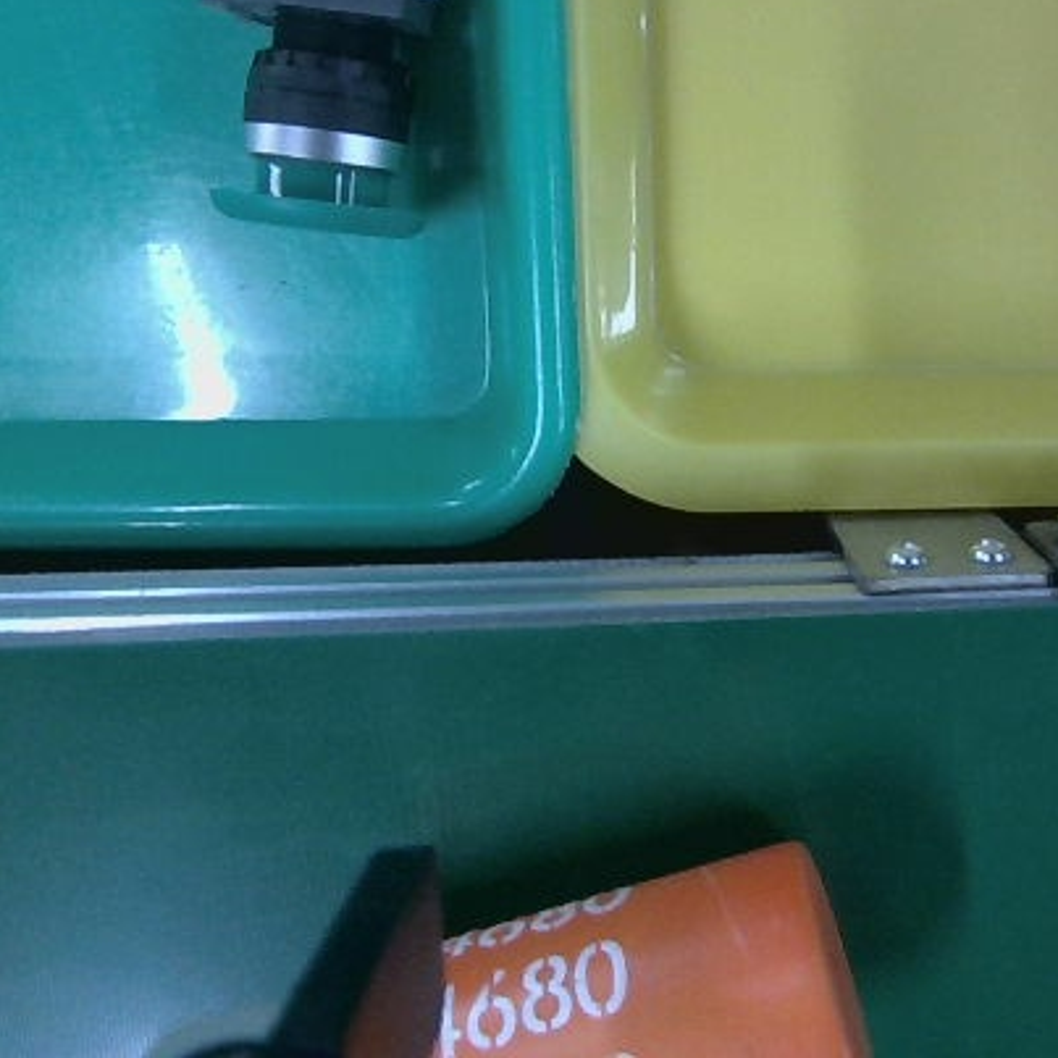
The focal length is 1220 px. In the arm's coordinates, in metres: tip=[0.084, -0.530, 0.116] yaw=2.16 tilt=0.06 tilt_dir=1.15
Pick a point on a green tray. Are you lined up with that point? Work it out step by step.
Green tray: pixel (114, 363)
Spot straight below the gripper: (772, 720)
Offset right in the image ≈ -0.131 m
Offset up in the image ≈ 0.059 m
Image right, in the arm's axes = (cos(yaw), sin(yaw)) = (cos(2.16), sin(2.16)) = (-0.556, 0.831)
Image up, in the arm's axes = (-sin(yaw), cos(yaw)) = (-0.831, -0.556)
Move = offset right × image right + offset up × image up = -0.131 × (-0.556, 0.831) + 0.059 × (-0.831, -0.556) = (0.024, -0.142) m
New position = tip + move = (0.084, -0.530) + (0.024, -0.142) = (0.108, -0.672) m
Length of the move = √(0.024² + (-0.142)²) = 0.144 m
Lined up (within 0.02 m)? 0.144 ≥ 0.02, so no
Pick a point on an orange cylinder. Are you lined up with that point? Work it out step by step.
Orange cylinder: pixel (715, 959)
Spot straight below the gripper: (772, 720)
Offset right in the image ≈ -0.012 m
Offset up in the image ≈ -0.032 m
Image right, in the arm's axes = (cos(yaw), sin(yaw)) = (cos(2.16), sin(2.16)) = (-0.556, 0.831)
Image up, in the arm's axes = (-sin(yaw), cos(yaw)) = (-0.831, -0.556)
Move = offset right × image right + offset up × image up = -0.012 × (-0.556, 0.831) + (-0.032) × (-0.831, -0.556) = (0.033, 0.008) m
New position = tip + move = (0.084, -0.530) + (0.033, 0.008) = (0.117, -0.522) m
Length of the move = √(0.033² + 0.008²) = 0.034 m
Lined up (within 0.02 m)? 0.034 ≥ 0.02, so no
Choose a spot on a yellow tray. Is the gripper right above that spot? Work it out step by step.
Yellow tray: pixel (988, 192)
Spot straight below the gripper: (772, 720)
Offset right in the image ≈ 0.052 m
Offset up in the image ≈ 0.089 m
Image right, in the arm's axes = (cos(yaw), sin(yaw)) = (cos(2.16), sin(2.16)) = (-0.556, 0.831)
Image up, in the arm's axes = (-sin(yaw), cos(yaw)) = (-0.831, -0.556)
Move = offset right × image right + offset up × image up = 0.052 × (-0.556, 0.831) + 0.089 × (-0.831, -0.556) = (-0.103, -0.006) m
New position = tip + move = (0.084, -0.530) + (-0.103, -0.006) = (-0.019, -0.536) m
Length of the move = √((-0.103)² + (-0.006)²) = 0.103 m
Lined up (within 0.02 m)? 0.103 ≥ 0.02, so no
